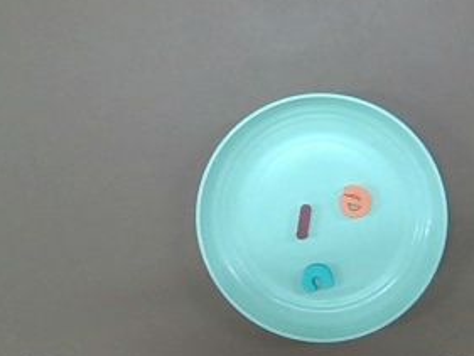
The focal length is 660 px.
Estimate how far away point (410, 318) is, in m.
0.538
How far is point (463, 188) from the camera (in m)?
0.534
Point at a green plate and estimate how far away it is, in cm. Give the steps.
Pixel: (333, 284)
Edge pixels: (196, 218), (446, 218)
Apparent size = 446 - 196 = 250 px
Physical size: about 19.7 cm
Depth = focal length * physical size / apparent size = 660 * 19.7 / 250 = 52.0 cm
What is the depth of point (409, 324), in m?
0.538
